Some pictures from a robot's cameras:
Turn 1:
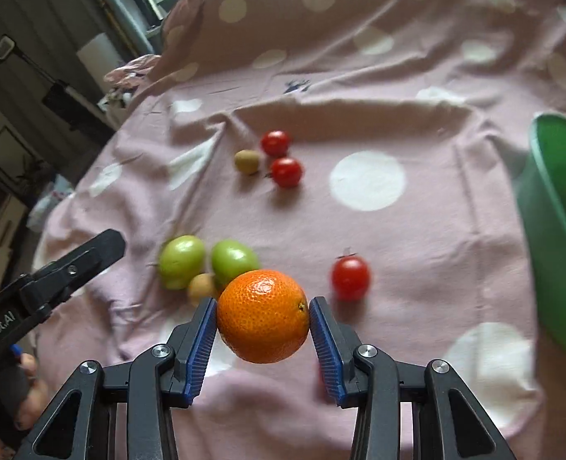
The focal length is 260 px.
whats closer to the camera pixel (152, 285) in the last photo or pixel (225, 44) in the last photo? pixel (152, 285) in the last photo
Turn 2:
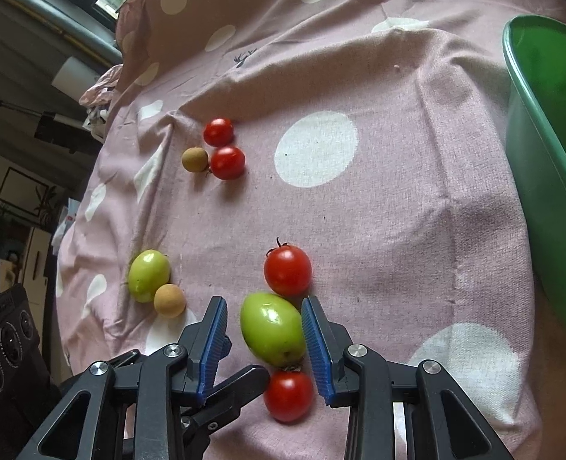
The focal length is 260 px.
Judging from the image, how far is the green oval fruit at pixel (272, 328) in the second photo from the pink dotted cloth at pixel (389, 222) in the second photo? 0.084 m
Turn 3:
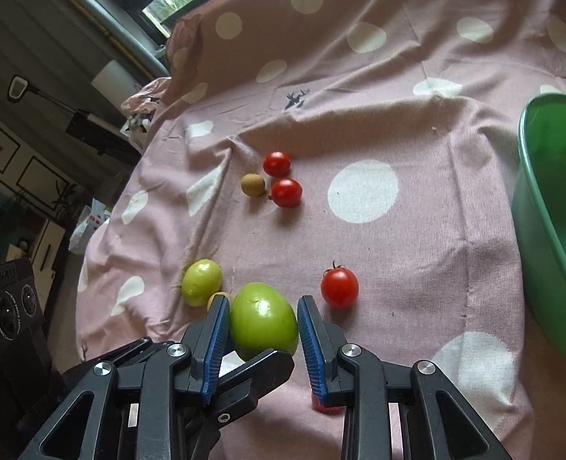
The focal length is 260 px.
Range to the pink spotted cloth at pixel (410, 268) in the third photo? 0.167 m
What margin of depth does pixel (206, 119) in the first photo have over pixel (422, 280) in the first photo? 0.119 m
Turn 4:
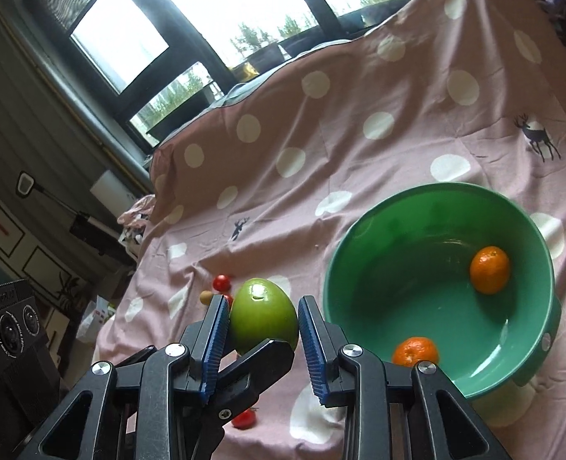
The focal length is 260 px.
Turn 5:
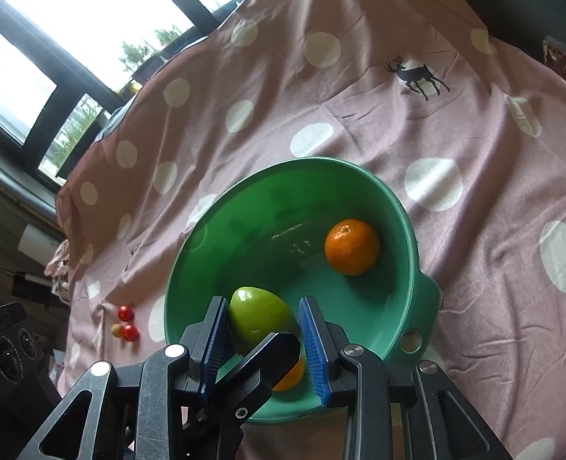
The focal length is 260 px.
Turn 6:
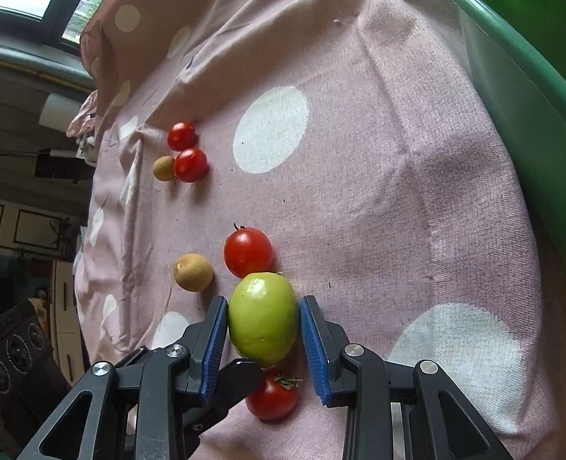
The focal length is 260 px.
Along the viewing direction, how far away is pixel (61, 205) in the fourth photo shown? 1.094 m
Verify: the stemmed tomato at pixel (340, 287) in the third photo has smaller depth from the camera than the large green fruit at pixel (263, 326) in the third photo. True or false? false
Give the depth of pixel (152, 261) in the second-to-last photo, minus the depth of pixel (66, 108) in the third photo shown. -0.496 m
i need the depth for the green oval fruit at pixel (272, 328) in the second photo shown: 0.118 m
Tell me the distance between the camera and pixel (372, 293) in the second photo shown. 0.128 m
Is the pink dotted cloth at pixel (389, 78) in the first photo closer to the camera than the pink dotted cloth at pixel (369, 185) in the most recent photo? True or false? false
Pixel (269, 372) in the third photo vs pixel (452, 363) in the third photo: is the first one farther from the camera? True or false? false
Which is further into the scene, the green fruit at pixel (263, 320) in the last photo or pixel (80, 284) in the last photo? pixel (80, 284) in the last photo
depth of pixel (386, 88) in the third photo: 0.269 m
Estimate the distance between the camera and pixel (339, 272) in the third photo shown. 0.174 m
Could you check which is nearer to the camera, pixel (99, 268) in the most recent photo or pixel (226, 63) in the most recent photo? pixel (226, 63) in the most recent photo
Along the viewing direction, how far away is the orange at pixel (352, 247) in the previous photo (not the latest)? 0.189 m
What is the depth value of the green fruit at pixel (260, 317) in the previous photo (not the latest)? 0.111 m
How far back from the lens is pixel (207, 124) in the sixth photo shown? 0.217 m
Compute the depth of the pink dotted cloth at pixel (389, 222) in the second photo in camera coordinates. 0.134 m
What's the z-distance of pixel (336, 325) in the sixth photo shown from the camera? 0.095 m
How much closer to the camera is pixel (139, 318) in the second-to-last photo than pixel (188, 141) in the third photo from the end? 0.310 m
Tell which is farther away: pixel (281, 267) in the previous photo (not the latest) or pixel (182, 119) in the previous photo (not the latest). pixel (182, 119) in the previous photo (not the latest)
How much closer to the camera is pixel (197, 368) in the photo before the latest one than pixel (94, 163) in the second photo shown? 1.412 m
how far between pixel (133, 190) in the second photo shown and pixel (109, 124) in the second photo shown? 0.344 m
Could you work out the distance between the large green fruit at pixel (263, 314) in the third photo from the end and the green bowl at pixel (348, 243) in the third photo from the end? 0.154 m
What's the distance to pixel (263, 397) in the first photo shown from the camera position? 0.121 m
